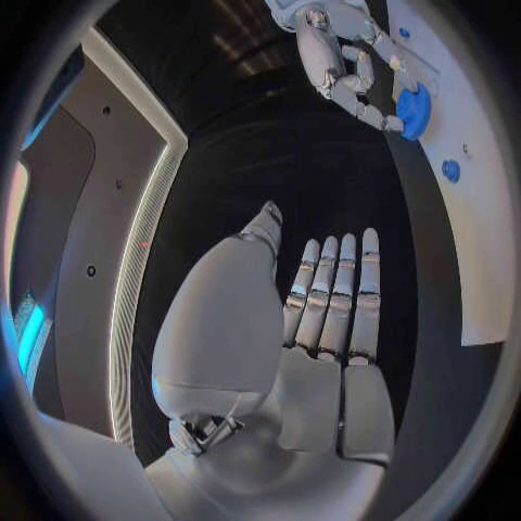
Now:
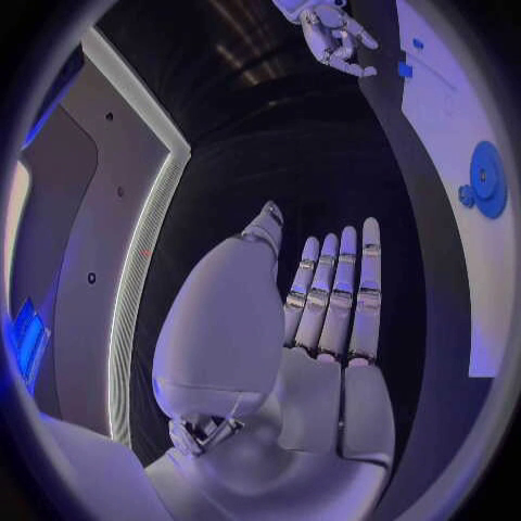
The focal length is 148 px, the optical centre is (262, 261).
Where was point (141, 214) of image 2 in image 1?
[139, 206]
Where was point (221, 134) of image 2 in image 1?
[219, 124]
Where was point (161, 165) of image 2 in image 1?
[158, 156]
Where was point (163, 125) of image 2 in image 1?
[160, 117]
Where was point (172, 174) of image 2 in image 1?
[169, 165]
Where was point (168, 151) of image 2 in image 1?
[165, 142]
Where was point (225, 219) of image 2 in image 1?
[223, 207]
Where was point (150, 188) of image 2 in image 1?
[148, 179]
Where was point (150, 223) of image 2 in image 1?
[148, 214]
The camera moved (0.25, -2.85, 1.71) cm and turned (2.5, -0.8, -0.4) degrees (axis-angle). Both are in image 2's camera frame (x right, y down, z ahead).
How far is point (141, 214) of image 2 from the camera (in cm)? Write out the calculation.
Match in image 1: (139, 206)
Lens distortion: too large to triangulate
Estimated depth: about 123.5 cm
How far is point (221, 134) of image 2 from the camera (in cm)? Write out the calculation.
Match in image 1: (219, 124)
Lens distortion: too large to triangulate
Estimated depth: about 123.4 cm
